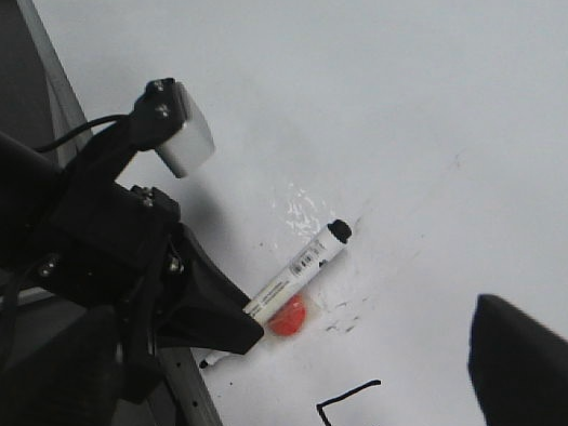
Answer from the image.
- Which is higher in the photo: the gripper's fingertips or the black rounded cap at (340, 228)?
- The black rounded cap at (340, 228) is higher in the photo.
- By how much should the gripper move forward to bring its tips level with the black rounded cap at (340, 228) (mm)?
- Approx. 202 millimeters.
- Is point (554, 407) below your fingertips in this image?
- Yes.
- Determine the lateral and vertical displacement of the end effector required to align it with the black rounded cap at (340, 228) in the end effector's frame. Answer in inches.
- Go 1.1 inches to the right and 2.5 inches down.
